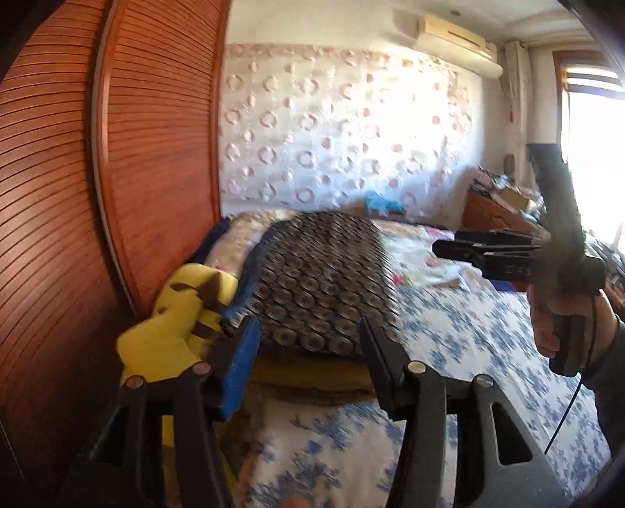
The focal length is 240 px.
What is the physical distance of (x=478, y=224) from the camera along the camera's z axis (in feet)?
5.852

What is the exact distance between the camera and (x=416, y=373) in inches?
2.71

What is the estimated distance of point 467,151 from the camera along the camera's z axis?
1709mm

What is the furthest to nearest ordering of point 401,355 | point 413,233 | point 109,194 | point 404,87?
point 404,87, point 413,233, point 109,194, point 401,355

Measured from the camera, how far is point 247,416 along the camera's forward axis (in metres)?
0.178

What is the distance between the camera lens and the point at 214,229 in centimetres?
110.2

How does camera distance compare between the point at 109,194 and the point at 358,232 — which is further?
the point at 109,194

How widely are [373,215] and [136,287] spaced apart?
174.9 cm

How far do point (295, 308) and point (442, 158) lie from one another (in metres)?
2.166

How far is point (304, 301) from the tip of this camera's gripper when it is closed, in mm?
88

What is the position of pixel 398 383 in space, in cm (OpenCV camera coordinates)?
(2.9, 4.0, 6.8)

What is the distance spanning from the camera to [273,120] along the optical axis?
1.714 metres

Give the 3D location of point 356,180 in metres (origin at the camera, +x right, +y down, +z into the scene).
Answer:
(0.392, -0.680, 1.949)

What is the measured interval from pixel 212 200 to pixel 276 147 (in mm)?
1018

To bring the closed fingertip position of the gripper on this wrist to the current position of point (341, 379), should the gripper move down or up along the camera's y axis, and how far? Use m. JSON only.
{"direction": "down", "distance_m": 0.061}

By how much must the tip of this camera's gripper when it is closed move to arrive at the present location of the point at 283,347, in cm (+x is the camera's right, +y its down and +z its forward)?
(-2.1, 3.5, 5.1)

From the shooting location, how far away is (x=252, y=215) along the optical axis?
1287 mm

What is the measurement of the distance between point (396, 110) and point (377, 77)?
329 millimetres

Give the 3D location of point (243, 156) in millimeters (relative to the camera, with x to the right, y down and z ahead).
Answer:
(-572, -892, 1863)

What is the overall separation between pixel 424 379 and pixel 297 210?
2076 millimetres

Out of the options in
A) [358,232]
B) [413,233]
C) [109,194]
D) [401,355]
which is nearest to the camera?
[401,355]

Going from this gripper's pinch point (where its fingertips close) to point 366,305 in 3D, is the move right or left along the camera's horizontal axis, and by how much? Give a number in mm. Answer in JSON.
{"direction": "right", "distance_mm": 54}

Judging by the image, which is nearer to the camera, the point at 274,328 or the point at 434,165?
the point at 274,328

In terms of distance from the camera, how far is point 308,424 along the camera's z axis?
177mm

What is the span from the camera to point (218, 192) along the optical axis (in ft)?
3.657

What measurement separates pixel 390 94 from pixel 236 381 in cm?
216.2
